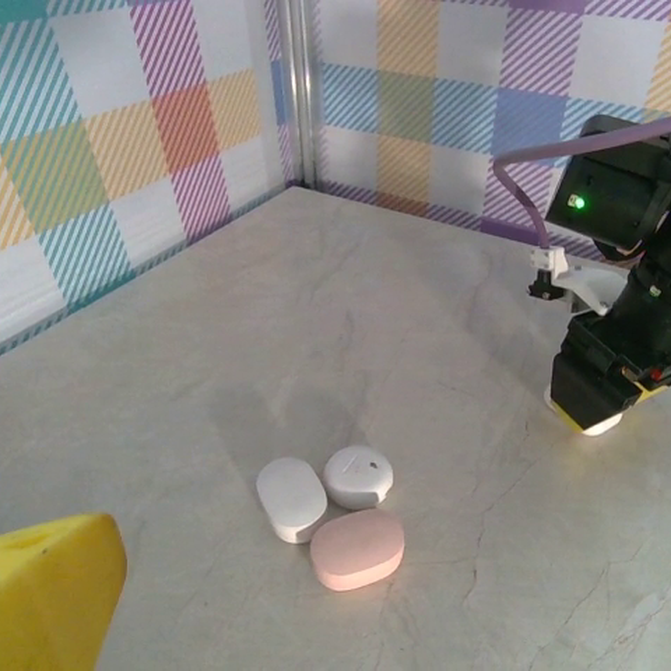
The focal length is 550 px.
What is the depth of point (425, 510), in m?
0.385
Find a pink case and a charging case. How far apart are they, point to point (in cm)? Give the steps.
Pink case: pixel (355, 548), depth ≈ 33.4 cm
Charging case: pixel (290, 489), depth ≈ 36.6 cm
Gap across the image ≈ 5.4 cm
Depth gap = 36.6 - 33.4 = 3.2 cm
Total distance = √(gap across the image² + depth gap²) = √(5.4² + 3.2²) = 6.3 cm
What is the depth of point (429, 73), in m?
0.723
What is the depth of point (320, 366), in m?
0.505
